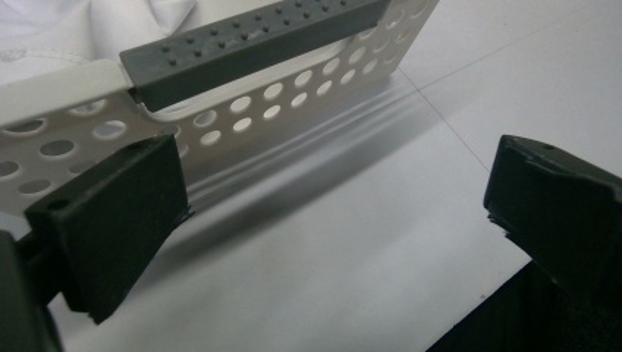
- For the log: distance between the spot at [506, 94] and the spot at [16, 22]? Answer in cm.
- about 24.2 cm
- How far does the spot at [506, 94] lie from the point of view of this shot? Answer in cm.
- about 19.9 cm
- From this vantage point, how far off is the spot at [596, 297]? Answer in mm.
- about 64 mm
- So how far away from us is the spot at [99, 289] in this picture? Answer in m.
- about 0.061 m
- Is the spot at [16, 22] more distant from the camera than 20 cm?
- nope
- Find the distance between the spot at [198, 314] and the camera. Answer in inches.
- about 5.0 in
